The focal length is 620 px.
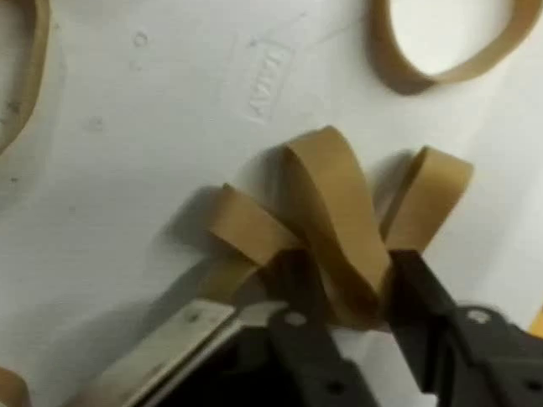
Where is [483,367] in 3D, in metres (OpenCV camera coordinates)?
(0.036, 0.028, 0.106)

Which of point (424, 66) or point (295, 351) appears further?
point (424, 66)

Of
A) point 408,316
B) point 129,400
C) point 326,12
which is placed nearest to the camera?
point 129,400

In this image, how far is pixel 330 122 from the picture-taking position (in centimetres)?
16.9

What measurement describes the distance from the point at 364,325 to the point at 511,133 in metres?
0.080

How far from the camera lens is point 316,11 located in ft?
0.524

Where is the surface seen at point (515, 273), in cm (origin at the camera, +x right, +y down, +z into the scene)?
(7.3, 2.1, 18.6)

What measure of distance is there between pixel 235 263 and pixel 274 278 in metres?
0.012

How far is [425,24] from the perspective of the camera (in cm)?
16.2

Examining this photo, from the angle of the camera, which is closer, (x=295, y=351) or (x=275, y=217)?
(x=295, y=351)

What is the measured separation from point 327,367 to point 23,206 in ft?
0.340

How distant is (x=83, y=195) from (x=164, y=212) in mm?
23

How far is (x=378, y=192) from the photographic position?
0.176 meters

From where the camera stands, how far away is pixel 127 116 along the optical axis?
0.164 meters

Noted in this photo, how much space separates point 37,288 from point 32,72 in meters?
0.064

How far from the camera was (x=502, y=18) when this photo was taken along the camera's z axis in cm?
16.4

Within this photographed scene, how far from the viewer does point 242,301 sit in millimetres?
176

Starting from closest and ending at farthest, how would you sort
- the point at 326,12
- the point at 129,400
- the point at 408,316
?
the point at 129,400, the point at 408,316, the point at 326,12

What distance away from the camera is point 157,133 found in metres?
0.166

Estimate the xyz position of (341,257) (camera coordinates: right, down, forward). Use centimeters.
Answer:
(1.7, 1.3, 15.3)

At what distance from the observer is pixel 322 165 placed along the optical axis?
0.156m

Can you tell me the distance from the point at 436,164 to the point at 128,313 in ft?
0.322
